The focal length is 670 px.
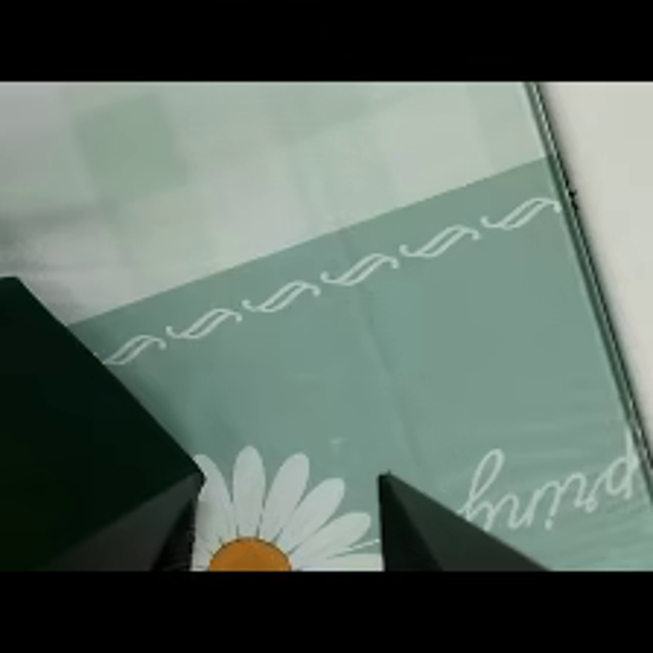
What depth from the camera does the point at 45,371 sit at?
0.944 feet

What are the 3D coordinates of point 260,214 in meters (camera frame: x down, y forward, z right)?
(-0.065, 0.290, -0.010)

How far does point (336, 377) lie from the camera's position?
29.6cm

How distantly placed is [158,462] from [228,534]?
0.047 m

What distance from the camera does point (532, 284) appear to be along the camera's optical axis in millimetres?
292

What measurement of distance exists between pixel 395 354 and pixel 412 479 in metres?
0.058

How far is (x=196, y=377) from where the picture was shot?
297 millimetres

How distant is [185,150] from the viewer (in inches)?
11.34

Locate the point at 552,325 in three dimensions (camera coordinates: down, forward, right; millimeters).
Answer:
(-17, 294, 118)

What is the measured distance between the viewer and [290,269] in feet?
0.958

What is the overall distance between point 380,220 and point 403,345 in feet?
0.182

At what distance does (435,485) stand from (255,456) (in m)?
0.082

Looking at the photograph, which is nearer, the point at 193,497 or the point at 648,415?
the point at 193,497

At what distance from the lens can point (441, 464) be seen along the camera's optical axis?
11.81 inches

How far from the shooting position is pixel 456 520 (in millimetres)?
159

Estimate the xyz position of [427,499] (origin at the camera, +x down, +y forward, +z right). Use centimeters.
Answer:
(3.6, 17.3, 3.7)

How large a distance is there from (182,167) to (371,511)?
0.174 meters

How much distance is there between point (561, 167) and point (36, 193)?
8.94 inches

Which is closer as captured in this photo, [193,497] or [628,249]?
[193,497]

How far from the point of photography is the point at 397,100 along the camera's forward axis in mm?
286
